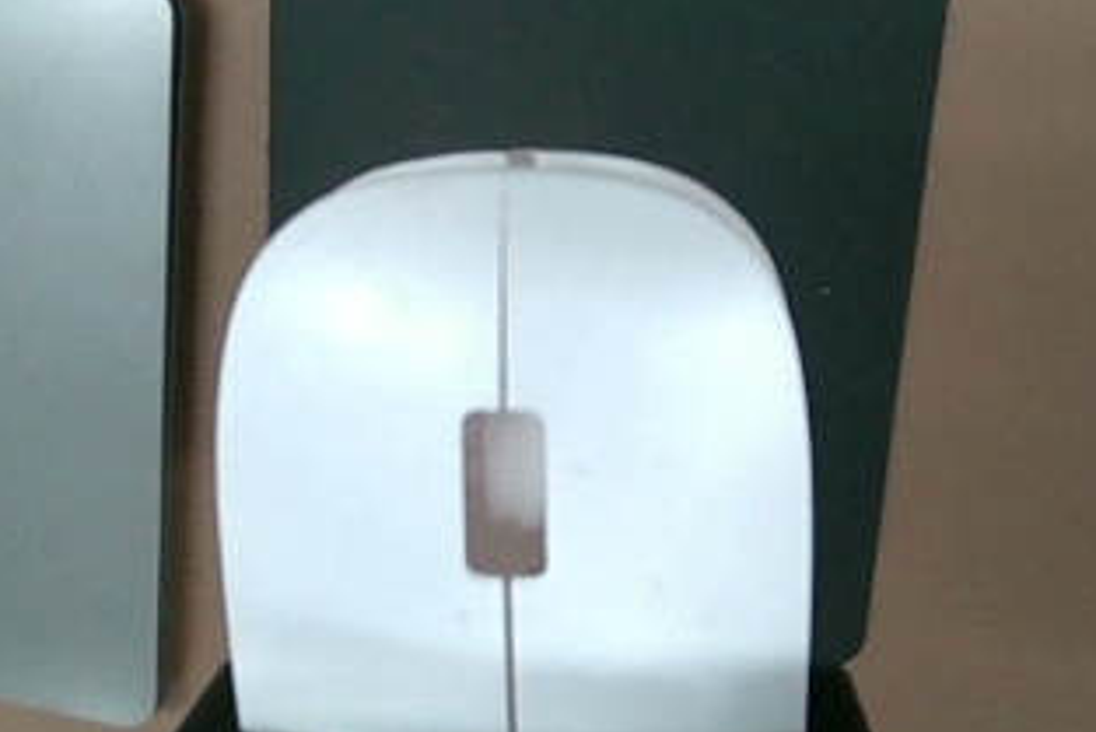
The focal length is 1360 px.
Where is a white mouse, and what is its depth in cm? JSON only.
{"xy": [516, 404], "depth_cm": 12.7}
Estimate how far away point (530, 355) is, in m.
0.126
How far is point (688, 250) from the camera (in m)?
0.126
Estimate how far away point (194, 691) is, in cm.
39.0
